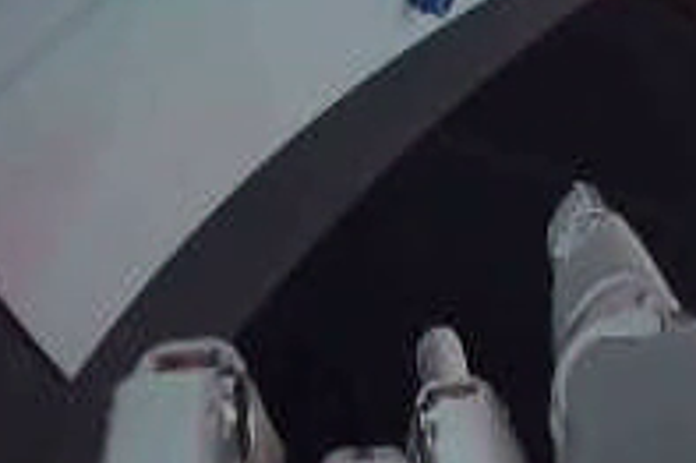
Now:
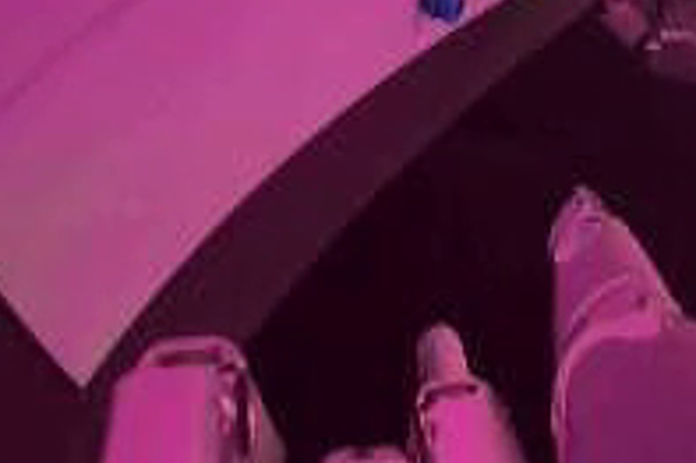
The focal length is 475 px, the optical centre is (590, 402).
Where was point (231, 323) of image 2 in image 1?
[224, 322]
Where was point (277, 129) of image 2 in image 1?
[265, 121]
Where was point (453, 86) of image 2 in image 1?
[445, 82]
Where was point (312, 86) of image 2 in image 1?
[301, 79]
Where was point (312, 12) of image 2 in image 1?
[301, 4]
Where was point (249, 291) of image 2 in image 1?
[238, 285]
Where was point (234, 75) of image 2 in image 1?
[222, 67]
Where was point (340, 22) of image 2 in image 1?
[329, 15]
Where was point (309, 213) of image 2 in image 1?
[298, 208]
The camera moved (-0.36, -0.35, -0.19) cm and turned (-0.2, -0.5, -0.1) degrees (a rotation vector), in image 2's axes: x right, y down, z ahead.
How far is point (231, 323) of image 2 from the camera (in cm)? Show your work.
Match in image 1: (224, 322)
Lens distortion: too large to triangulate
Depth by eye: about 23.8 cm
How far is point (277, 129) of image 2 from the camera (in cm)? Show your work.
Match in image 1: (265, 121)
Lens distortion: too large to triangulate
Depth by eye: about 18.2 cm
